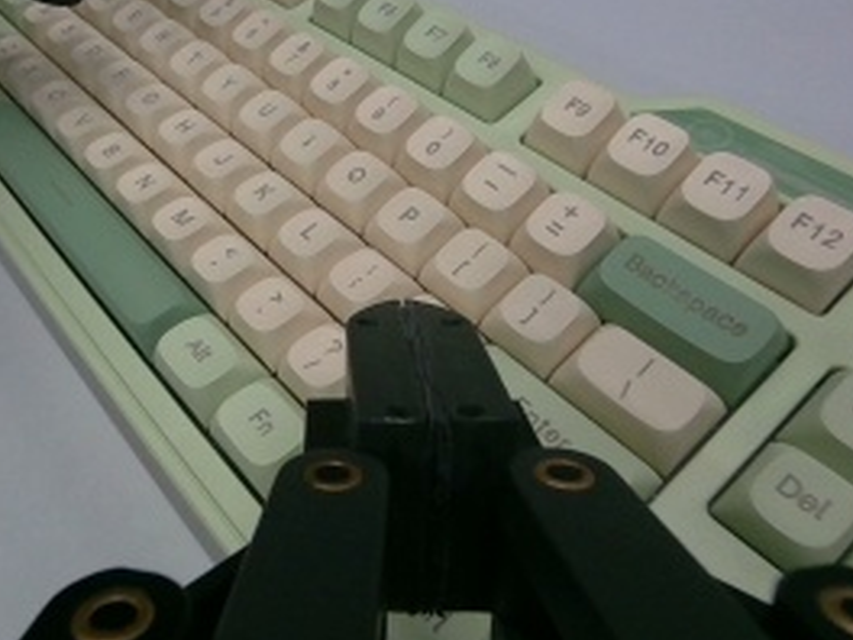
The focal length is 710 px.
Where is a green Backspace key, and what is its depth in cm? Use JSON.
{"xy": [683, 315], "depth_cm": 13.2}
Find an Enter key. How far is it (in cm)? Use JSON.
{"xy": [560, 431], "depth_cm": 12.7}
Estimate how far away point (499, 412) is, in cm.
7.9
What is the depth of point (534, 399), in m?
0.13
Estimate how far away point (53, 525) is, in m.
0.16
